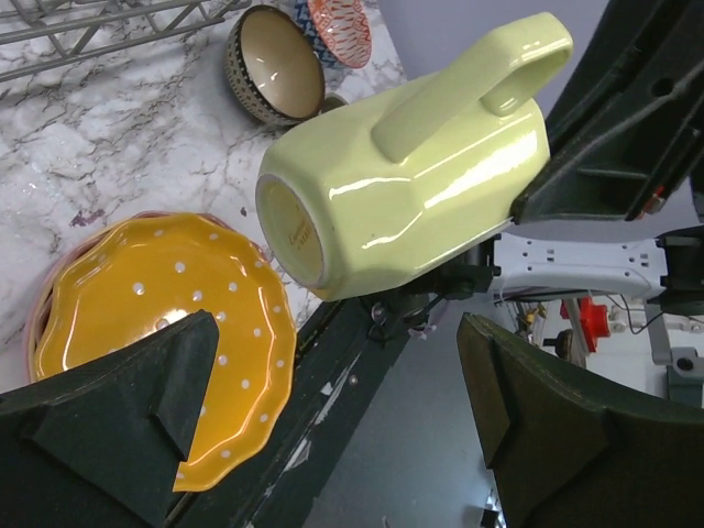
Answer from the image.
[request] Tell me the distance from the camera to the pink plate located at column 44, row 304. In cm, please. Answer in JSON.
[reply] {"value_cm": 25.9}
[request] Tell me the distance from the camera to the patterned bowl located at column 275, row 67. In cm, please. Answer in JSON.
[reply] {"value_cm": 46.7}
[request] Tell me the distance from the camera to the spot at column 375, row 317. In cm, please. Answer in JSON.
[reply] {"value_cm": 57.8}
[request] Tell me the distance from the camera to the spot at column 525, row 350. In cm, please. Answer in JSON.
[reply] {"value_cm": 10.4}
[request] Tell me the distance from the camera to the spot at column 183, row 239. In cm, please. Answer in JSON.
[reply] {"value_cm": 32.8}
